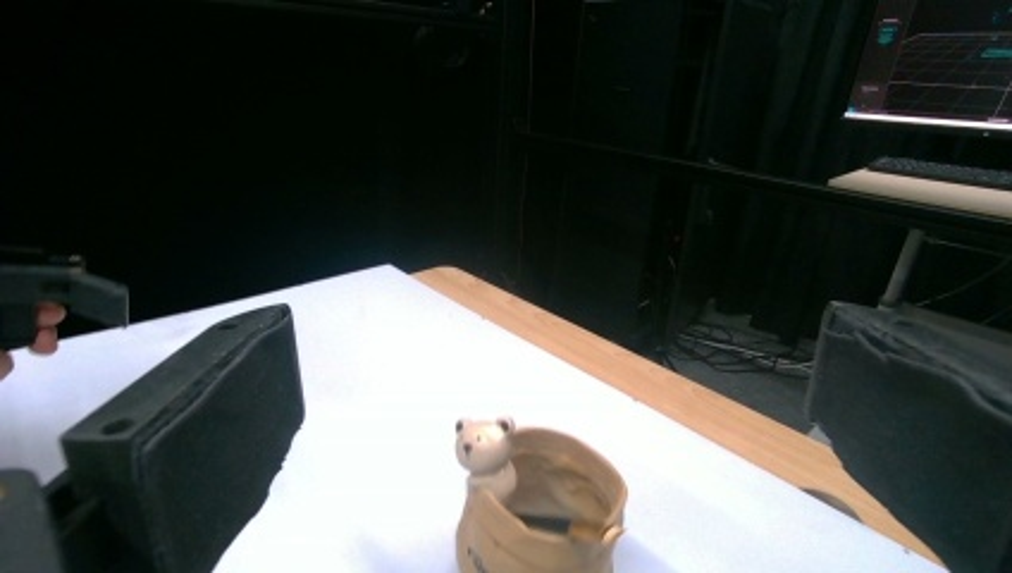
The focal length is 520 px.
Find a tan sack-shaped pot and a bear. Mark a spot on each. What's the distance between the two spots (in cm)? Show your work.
Tan sack-shaped pot: pixel (566, 495), depth ≈ 29.1 cm
Bear: pixel (483, 435), depth ≈ 24.4 cm
Offset across the image ≈ 6.5 cm
Depth offset = 29.1 - 24.4 = 4.7 cm
Distance = √(offset across the image² + depth offset²) = √(6.5² + 4.7²) = 8.0 cm
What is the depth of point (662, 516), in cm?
33.5
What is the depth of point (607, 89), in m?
1.507
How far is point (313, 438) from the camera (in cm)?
38.5
